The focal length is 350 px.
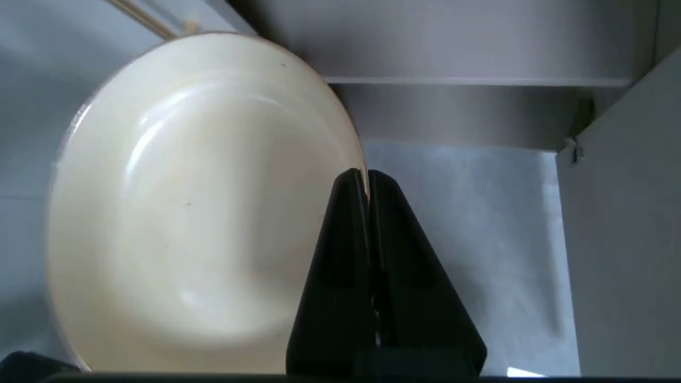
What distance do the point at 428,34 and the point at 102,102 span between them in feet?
1.290

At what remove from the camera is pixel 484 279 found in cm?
75.3

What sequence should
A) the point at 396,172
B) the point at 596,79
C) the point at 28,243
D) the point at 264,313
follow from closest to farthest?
1. the point at 264,313
2. the point at 596,79
3. the point at 28,243
4. the point at 396,172

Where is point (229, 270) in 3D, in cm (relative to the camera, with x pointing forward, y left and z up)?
(17.5, 5.6, -4.1)

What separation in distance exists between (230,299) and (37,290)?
2.070ft

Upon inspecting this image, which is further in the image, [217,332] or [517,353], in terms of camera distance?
[517,353]

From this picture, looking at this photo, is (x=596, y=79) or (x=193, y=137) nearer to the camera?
(x=193, y=137)

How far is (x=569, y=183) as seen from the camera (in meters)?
0.528

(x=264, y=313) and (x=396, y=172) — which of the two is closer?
(x=264, y=313)

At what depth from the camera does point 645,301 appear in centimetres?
32.3

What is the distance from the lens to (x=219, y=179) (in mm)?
180

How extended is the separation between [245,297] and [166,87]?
0.113 meters

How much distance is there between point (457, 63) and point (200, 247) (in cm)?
37.9

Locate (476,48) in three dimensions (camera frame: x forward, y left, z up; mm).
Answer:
(422, -166, 173)

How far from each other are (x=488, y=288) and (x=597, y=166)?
1.377 ft

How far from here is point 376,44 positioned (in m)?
0.470

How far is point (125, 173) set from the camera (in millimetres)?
181

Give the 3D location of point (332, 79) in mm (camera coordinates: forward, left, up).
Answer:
(486, 10, 155)

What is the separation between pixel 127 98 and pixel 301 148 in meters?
0.092

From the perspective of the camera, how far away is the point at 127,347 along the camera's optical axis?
15.9 cm

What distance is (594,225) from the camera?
43.5 centimetres

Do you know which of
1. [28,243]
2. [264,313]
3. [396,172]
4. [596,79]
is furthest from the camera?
[396,172]

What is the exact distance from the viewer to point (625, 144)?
1.072 ft
